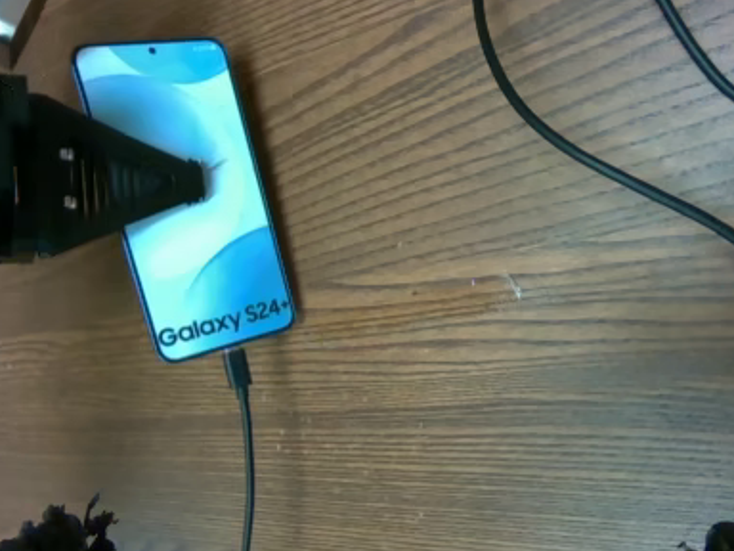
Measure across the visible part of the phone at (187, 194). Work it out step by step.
True span ≈ 15.6 cm
Opposite edges: (144, 42), (231, 346)
Span in pixels = √((231 - 144)² + (346 - 42)²) = 316 px
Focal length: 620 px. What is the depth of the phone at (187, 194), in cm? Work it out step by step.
Depth = focal length × true span / span in pixels = 620 × 15.6 / 316 = 30.6 cm
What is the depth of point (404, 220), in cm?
31.7
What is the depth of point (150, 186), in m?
0.29
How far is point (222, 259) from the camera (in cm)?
32.2
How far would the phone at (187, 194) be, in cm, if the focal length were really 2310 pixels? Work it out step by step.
Depth = focal length × true span / span in pixels = 2310 × 15.6 / 316 = 114.0 cm
